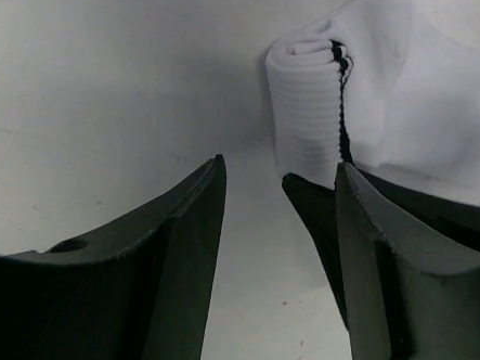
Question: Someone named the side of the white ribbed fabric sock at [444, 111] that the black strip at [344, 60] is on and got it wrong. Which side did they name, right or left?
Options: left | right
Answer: right

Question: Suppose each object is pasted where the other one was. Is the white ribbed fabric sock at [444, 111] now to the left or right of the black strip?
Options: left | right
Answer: left

